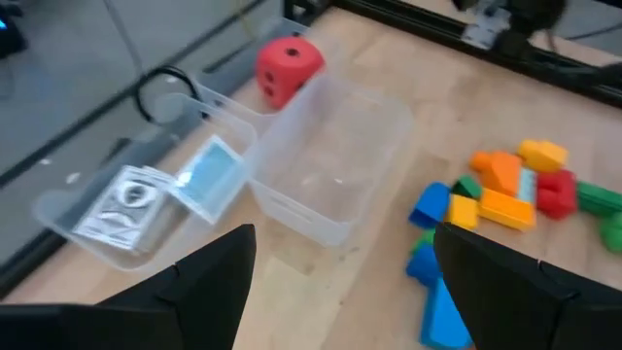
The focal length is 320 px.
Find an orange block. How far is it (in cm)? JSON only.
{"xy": [498, 164], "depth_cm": 41.7}
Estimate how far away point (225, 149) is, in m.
0.386
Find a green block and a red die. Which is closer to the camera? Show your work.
Green block: at (467, 188), depth ≈ 39.5 cm
Red die: at (290, 59), depth ≈ 43.8 cm
Comparison: 39.5 < 43.8
Closer to the camera: green block
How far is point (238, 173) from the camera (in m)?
0.359
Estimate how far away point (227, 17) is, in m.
2.166
